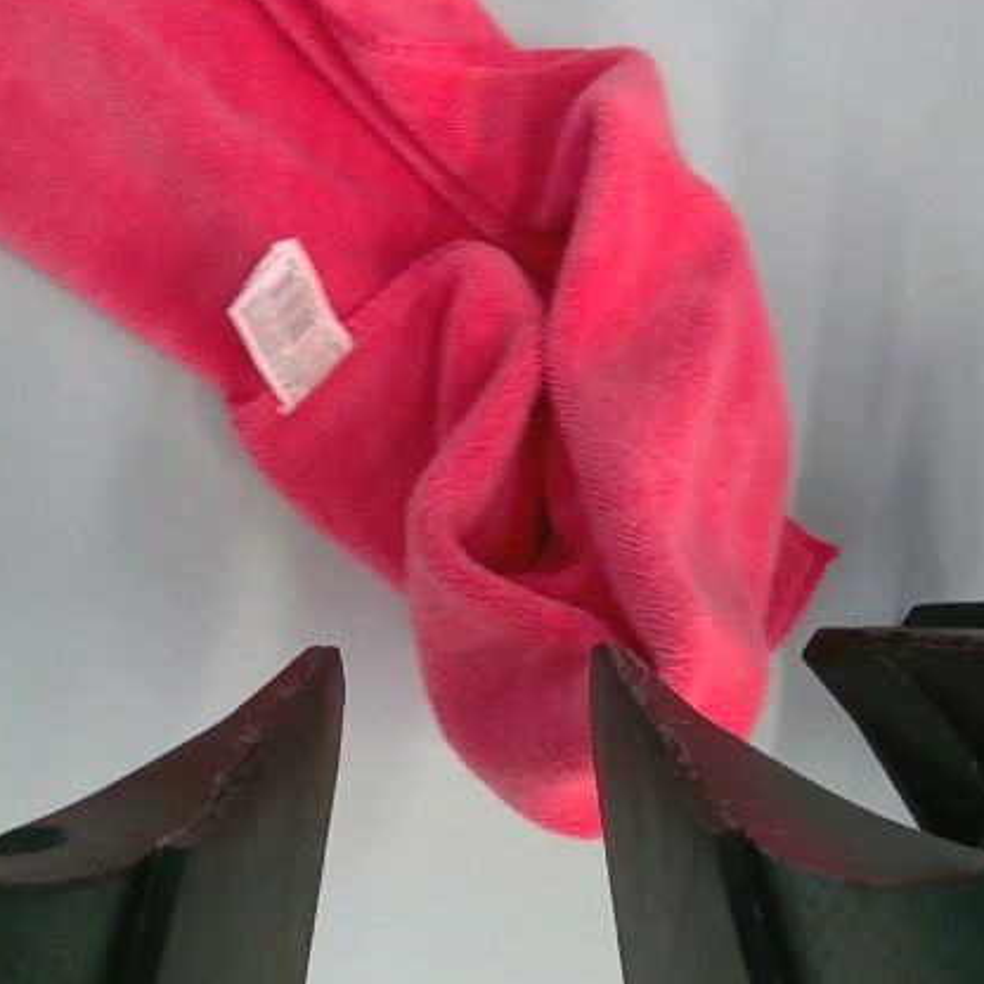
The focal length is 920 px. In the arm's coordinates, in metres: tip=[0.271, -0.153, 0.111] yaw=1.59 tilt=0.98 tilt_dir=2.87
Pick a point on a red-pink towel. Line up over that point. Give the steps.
Red-pink towel: pixel (542, 441)
Where the gripper would land: (318, 626)
Gap right in the picture ≈ 0.037 m
Gap up in the picture ≈ 0.042 m
Picture right, in the arm's axes = (cos(yaw), sin(yaw)) = (cos(1.59), sin(1.59)) = (-0.019, 1.000)
Picture up, in the arm's axes = (-sin(yaw), cos(yaw)) = (-1.000, -0.019)
Move = gap right × picture right + gap up × picture up = 0.037 × (-0.019, 1.000) + 0.042 × (-1.000, -0.019) = (-0.043, 0.036) m
Target = tip + move = (0.271, -0.153) + (-0.043, 0.036) = (0.228, -0.117) m
Distance to move = √((-0.043)² + 0.036²) = 0.056 m
Lined up already (within 0.02 m)? 0.056 ≥ 0.02, so no
